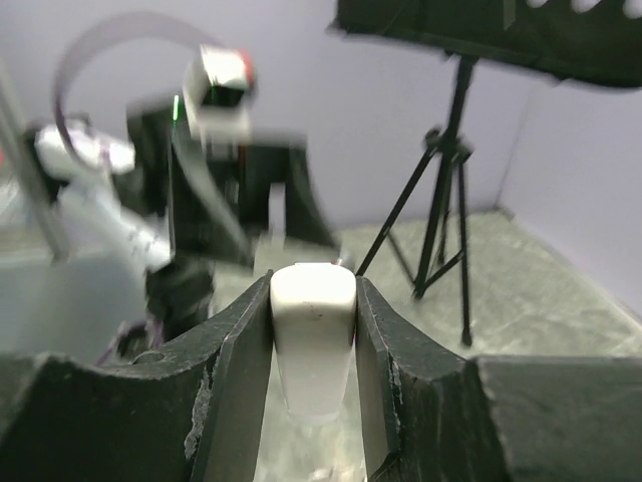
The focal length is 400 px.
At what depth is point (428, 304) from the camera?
71.4 centimetres

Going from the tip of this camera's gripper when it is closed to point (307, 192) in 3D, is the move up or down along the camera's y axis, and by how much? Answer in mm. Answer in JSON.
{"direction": "up", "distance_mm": 59}

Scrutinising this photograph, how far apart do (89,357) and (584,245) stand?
931 mm

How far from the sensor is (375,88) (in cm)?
77.8

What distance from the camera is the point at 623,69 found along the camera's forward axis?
1.065 feet

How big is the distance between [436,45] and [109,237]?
0.492m

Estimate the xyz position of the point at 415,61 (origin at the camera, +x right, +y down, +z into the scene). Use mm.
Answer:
(171, -346, 767)

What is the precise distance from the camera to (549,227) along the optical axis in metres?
0.886

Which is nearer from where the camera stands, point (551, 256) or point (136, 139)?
point (136, 139)

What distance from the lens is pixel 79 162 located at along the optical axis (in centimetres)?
48.4

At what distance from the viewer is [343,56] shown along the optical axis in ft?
2.386

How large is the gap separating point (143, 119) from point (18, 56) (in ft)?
1.406

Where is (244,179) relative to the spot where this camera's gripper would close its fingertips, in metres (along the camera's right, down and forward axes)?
(-0.069, -0.071, 0.200)

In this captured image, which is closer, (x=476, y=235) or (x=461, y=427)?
(x=461, y=427)

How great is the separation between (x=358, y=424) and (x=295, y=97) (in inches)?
22.47

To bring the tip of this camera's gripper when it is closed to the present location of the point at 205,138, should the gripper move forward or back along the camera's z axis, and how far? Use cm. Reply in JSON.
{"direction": "forward", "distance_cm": 17.3}

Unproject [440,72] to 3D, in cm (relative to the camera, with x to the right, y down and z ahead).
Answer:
(22.7, -33.5, 79.2)

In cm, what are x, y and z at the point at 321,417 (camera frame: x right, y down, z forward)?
(-0.3, 7.8, 17.2)

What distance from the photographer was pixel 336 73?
741 millimetres

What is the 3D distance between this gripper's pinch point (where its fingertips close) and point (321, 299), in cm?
2.9

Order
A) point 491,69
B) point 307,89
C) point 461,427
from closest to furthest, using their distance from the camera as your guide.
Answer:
point 461,427 → point 307,89 → point 491,69

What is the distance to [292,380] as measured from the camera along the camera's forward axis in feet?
0.487

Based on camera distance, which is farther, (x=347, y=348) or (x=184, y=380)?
(x=347, y=348)

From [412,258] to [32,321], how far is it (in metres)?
0.700

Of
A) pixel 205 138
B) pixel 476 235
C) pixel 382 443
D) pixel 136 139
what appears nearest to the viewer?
pixel 382 443

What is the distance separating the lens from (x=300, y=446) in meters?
0.501

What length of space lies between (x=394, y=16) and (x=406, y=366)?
1.526 feet
